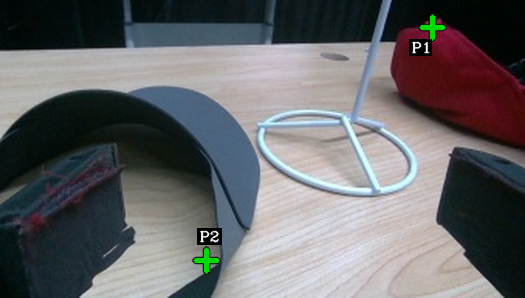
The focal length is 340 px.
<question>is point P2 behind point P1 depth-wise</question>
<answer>nope</answer>
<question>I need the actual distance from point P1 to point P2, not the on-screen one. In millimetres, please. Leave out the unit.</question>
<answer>347</answer>
